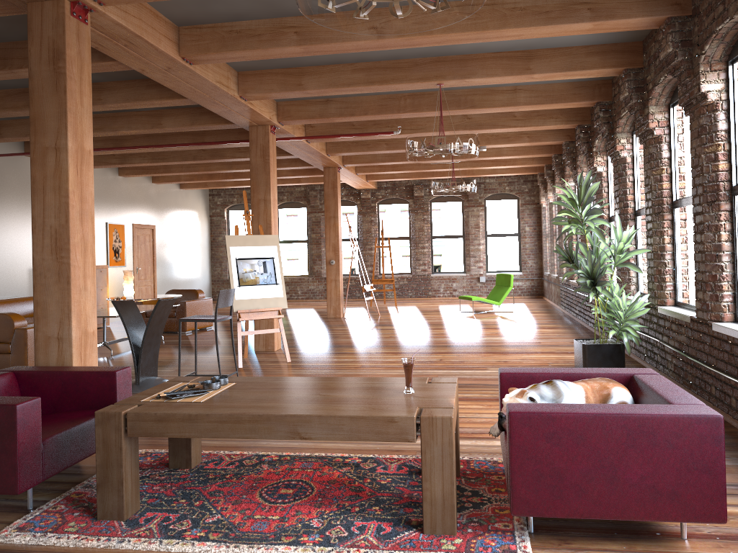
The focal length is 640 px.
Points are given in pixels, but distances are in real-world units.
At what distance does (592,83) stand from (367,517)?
6590mm

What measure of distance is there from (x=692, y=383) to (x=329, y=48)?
4277mm

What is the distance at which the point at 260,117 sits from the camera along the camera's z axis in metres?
8.17

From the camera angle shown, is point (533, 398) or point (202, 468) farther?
point (202, 468)

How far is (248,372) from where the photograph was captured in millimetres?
7130

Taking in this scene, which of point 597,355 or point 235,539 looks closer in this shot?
point 235,539

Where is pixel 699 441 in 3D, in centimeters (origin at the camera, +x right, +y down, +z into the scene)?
(135, 80, 260)

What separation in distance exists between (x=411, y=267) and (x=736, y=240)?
13024 millimetres

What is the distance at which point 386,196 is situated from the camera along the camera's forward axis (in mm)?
17689

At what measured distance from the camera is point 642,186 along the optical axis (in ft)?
24.9

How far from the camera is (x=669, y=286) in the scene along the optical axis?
6.35m

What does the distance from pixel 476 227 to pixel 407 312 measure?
446 centimetres

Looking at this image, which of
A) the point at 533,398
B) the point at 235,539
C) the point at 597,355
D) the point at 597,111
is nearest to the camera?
the point at 235,539

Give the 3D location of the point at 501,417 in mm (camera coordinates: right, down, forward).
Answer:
(654, 838, 3139)

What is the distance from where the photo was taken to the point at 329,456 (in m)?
4.01

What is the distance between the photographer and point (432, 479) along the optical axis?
2867 millimetres

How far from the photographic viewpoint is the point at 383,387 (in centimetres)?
351

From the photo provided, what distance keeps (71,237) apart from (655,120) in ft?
17.8

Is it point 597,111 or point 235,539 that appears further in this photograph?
point 597,111

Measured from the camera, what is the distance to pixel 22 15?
5.41 metres

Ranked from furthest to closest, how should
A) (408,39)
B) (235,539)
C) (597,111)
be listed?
(597,111) → (408,39) → (235,539)

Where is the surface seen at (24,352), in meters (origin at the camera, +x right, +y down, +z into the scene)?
(-3.83, 1.18, 7.11)

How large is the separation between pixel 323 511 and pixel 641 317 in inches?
200
